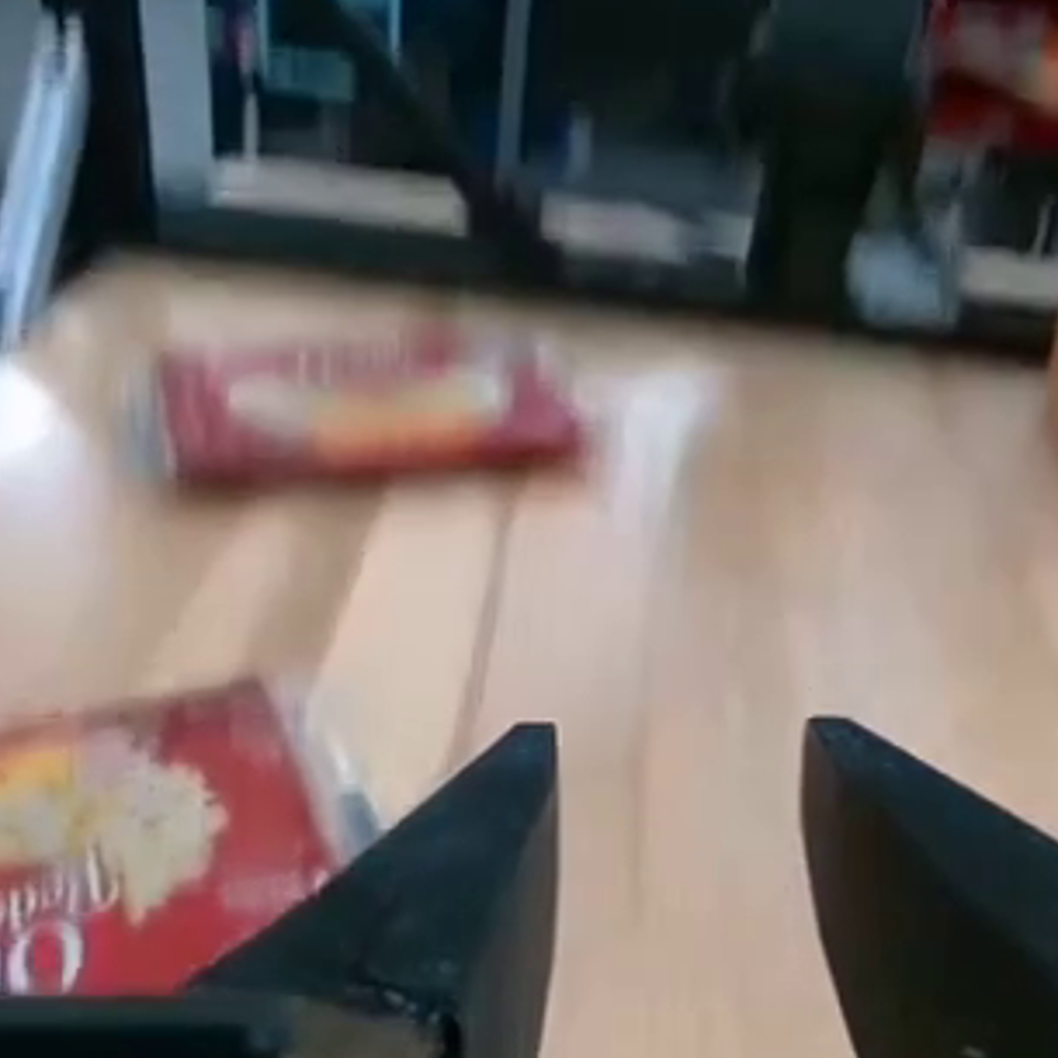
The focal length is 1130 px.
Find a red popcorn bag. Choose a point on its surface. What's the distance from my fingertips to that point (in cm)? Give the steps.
Where the fingertips would meet: at (675, 762), depth ~ 10.9 cm
Red popcorn bag: at (435, 397), depth ~ 43.5 cm
Ahead = object depth - fingertip depth = 43.5 - 10.9 = 32.6 cm
Right of the fingertips ~ -6.1 cm
Down from the fingertips ~ -8.6 cm
Distance = sqrt(ahead**2 + right**2 + down**2) = sqrt(32.6**2 + (-6.1)**2 + (-8.6)**2) = 34.3 cm
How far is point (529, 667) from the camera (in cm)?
32.7
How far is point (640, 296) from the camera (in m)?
0.567
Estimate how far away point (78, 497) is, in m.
0.379
